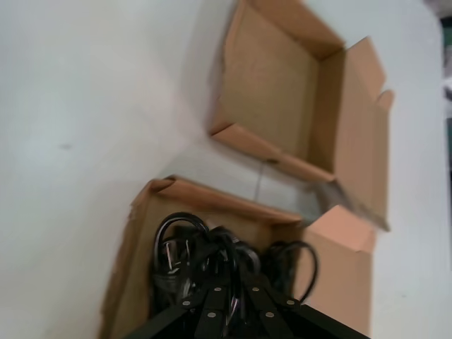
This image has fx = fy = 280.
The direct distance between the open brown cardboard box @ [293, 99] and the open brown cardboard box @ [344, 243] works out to 23.3 cm.
